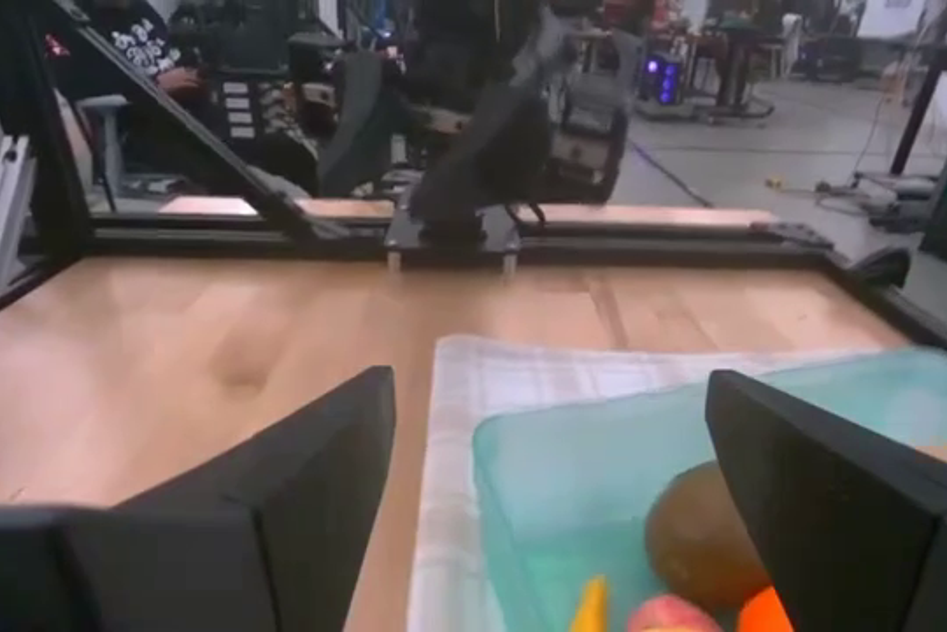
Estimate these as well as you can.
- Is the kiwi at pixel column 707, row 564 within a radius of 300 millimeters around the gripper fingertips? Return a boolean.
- true
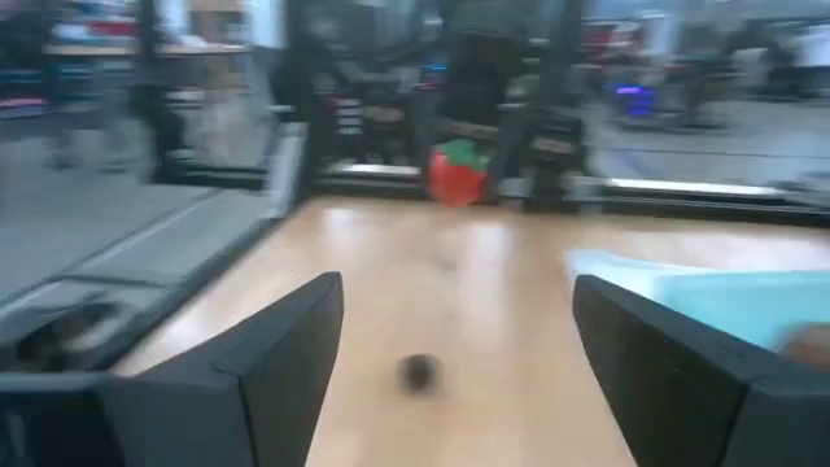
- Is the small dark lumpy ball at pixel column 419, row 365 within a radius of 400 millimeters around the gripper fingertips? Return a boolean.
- true
